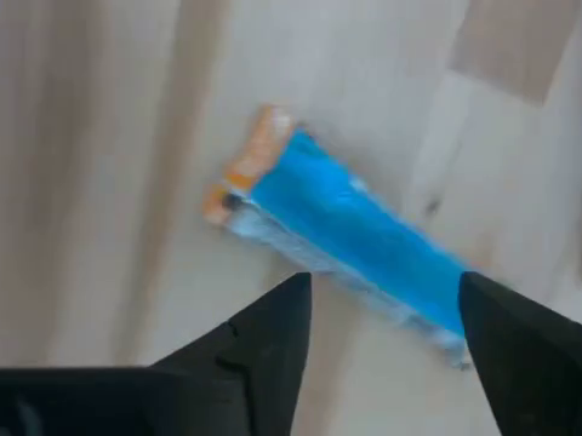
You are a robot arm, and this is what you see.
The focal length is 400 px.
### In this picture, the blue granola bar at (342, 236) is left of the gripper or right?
left

